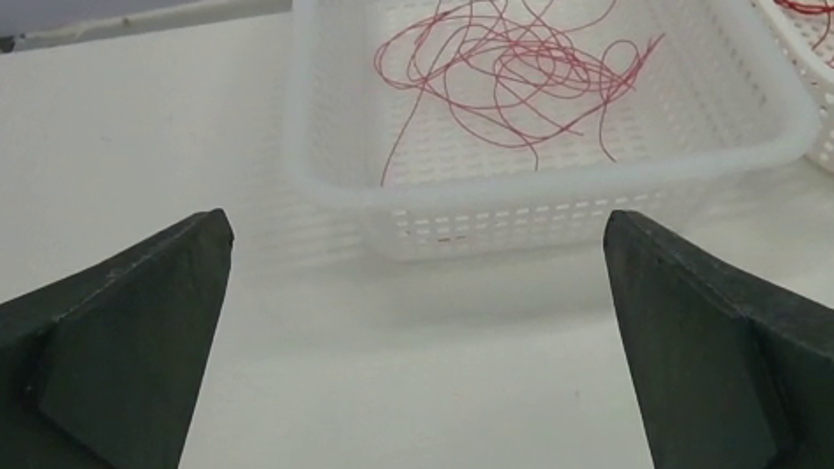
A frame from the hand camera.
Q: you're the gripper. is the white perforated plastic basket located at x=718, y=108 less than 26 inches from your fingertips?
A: Yes.
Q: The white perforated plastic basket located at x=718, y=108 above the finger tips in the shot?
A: Yes.
